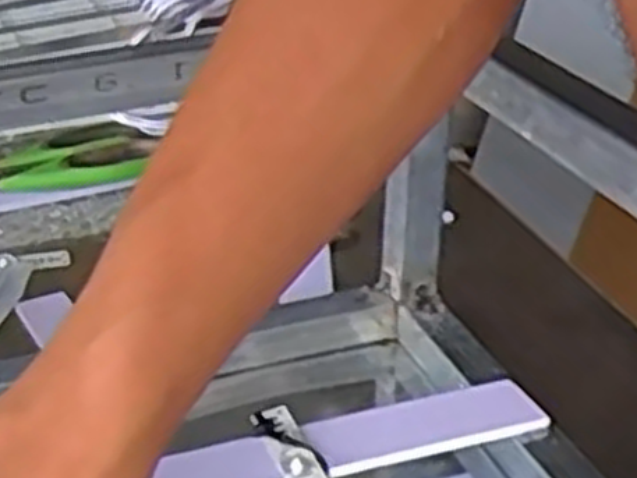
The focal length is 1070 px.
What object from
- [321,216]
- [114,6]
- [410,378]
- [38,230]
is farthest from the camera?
[114,6]

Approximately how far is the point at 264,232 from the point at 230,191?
0.047 feet

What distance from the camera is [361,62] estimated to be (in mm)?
292

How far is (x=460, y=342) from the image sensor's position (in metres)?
0.48

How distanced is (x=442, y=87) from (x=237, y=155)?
0.208ft

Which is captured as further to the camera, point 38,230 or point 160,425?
point 38,230

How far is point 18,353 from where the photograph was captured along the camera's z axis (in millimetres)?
464

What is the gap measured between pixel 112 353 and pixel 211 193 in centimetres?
5.0

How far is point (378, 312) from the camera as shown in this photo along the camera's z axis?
0.51 m

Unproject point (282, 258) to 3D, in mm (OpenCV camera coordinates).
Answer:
(-10, 5, 299)

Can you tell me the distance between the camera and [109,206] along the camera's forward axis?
2.045 feet

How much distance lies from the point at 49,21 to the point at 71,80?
460 millimetres

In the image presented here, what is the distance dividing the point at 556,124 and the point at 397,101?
0.08 metres

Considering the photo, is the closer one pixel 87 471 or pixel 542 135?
pixel 87 471

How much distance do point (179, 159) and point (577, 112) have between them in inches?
5.22

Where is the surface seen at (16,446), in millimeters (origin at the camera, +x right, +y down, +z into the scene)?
(-79, 55, 273)

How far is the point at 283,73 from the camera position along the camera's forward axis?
0.954 ft

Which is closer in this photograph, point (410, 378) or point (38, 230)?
point (410, 378)

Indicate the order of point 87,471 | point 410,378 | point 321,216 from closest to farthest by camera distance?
1. point 87,471
2. point 321,216
3. point 410,378

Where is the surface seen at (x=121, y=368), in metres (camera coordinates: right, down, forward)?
(-0.050, 0.033, 0.270)

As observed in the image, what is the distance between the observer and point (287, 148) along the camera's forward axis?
0.948 feet

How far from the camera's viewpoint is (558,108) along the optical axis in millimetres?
359

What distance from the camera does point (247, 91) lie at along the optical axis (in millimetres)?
294
